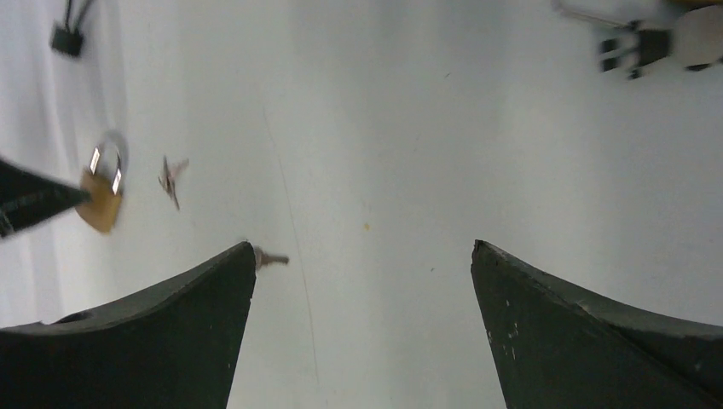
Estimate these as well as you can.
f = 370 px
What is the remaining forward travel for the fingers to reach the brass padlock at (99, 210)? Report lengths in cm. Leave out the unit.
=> 17.7
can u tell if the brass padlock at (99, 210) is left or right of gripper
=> left
